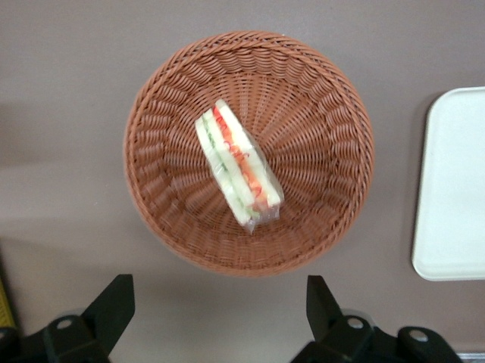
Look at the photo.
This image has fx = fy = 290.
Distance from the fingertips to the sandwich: fifteen centimetres.
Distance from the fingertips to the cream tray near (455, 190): thirty-eight centimetres.
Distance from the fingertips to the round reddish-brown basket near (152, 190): twenty-four centimetres.
